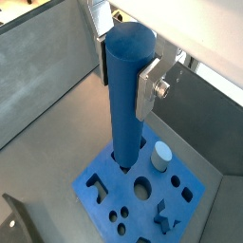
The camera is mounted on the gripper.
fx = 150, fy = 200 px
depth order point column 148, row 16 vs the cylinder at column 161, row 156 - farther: the cylinder at column 161, row 156
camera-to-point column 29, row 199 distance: 38.4 centimetres
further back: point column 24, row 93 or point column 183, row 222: point column 24, row 93
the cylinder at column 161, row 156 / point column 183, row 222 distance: 11.8 centimetres
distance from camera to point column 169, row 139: 46.6 centimetres
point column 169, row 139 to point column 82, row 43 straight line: 41.1 centimetres
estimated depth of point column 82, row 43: 56.3 centimetres
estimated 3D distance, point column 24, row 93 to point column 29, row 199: 24.5 centimetres
